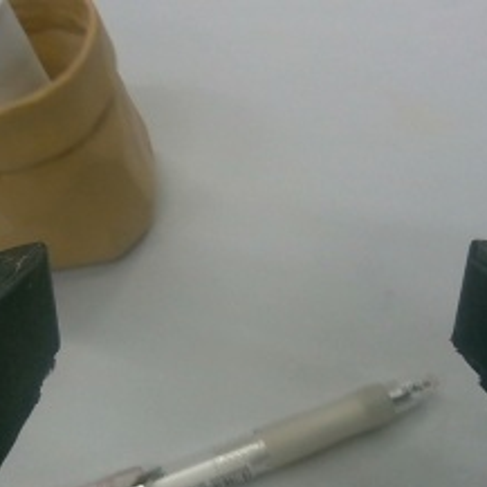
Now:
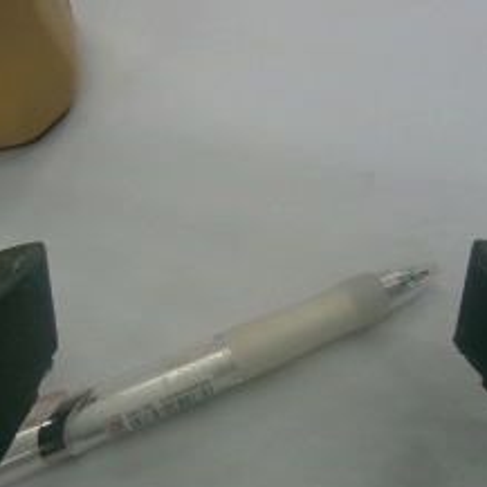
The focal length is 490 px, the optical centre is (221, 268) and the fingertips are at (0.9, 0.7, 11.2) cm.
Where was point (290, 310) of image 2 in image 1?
[313, 412]
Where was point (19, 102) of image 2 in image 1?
[110, 233]
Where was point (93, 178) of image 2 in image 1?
[164, 290]
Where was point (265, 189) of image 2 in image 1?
[301, 303]
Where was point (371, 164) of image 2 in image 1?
[391, 283]
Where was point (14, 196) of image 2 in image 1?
[104, 304]
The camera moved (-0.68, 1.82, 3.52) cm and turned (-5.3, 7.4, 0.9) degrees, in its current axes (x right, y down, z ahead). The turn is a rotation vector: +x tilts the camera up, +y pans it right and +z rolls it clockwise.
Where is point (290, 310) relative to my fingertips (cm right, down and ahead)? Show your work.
Match in image 1: (313, 412)
Lens distortion: small
With the camera's turn undone = (313, 412) rotated by (5.3, -7.4, -0.9) degrees = (249, 361)
Disparity in y = 361 - 310 = 51 px
Pixels from centre = 361 - 268 = 93 px
Depth = (focal length × move down - pixels from centre × move ahead) / disparity = (490 × 1.82 - 93 × 3.52) / 51 = (891.8 - 327.36) / 51 = 564.44 / 51 = 11.1 cm
Right of the camera = (x - centre x) × depth / focal length = (290 - 221) × 11.1 / 490 = 1.6 cm
Down from the camera = (y - centre y) × depth / focal length = (310 - 268) × 11.1 / 490 = 1.0 cm
From the fingertips = (right, down, depth) - fingertips = (1.6, 1.0, 11.1) - (0.9, 0.7, 11.2) = (0.7, 0.3, -0.1) cm
Between the fingers? yes
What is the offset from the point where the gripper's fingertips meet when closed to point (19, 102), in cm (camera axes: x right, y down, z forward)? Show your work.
Match in image 1: (110, 233)
Lens distortion: small
With the camera's turn undone = (110, 233) rotated by (5.3, -7.4, -0.9) degrees = (38, 187)
Disparity in y = 187 - 102 = 85 px
Pixels from centre = 187 - 268 = -81 px
Depth = (focal length × move down - pixels from centre × move ahead) / disparity = (490 × 1.82 - (-81) × 3.52) / 85 = (891.8 - (-285.12)) / 85 = 1176.92 / 85 = 13.8 cm
Right of the camera = (x - centre x) × depth / focal length = (19 - 221) × 13.8 / 490 = -5.7 cm
Down from the camera = (y - centre y) × depth / focal length = (102 - 268) × 13.8 / 490 = -4.7 cm
From the fingertips = (right, down, depth) - fingertips = (-5.7, -4.7, 13.8) - (0.9, 0.7, 11.2) = (-6.6, -5.4, 2.6) cm
Between the fingers? no
